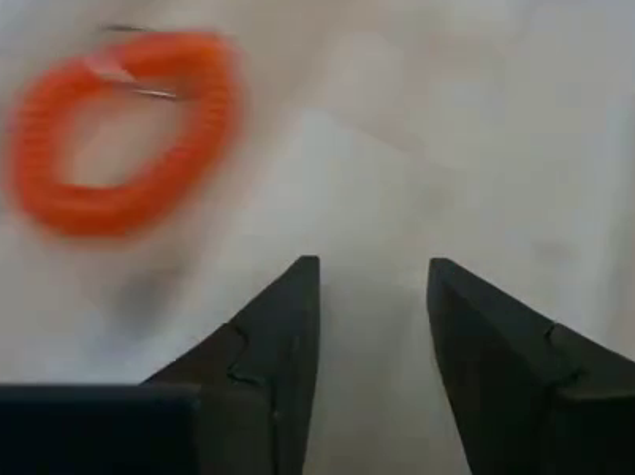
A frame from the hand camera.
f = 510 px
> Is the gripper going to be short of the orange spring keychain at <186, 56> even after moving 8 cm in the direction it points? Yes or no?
no
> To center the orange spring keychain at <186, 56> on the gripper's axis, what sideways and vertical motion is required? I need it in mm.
left by 46 mm, then up by 44 mm
